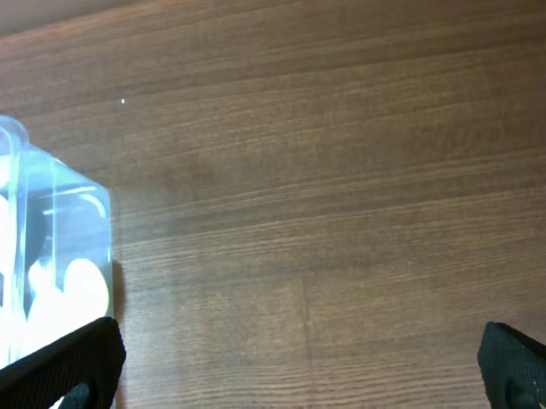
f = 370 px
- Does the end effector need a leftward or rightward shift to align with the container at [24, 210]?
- Left.
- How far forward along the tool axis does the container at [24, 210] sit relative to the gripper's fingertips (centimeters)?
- Roughly 11.2cm.
